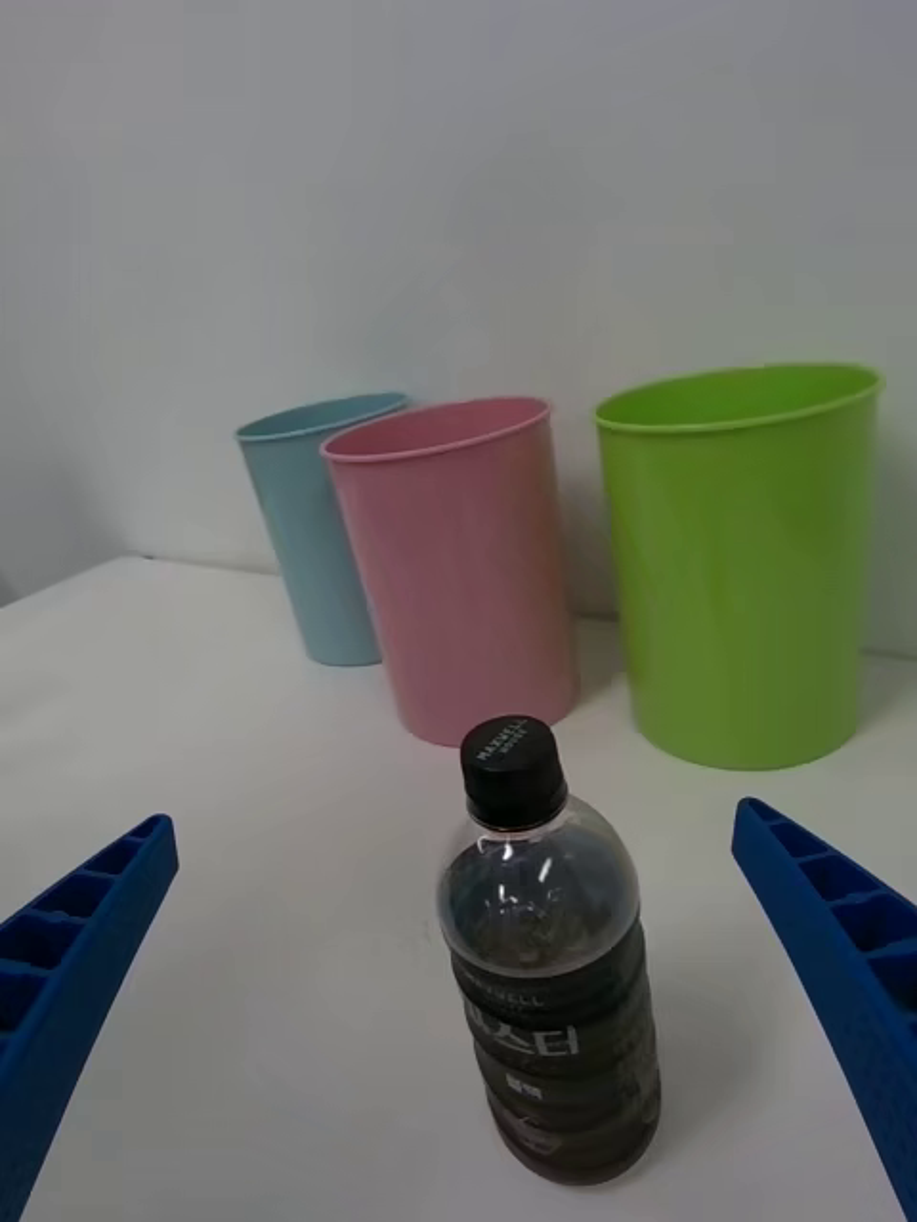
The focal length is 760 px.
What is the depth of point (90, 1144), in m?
0.326
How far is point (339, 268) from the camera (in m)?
0.700
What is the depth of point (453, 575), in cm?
48.7
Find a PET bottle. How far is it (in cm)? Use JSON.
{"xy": [551, 953], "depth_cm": 22.6}
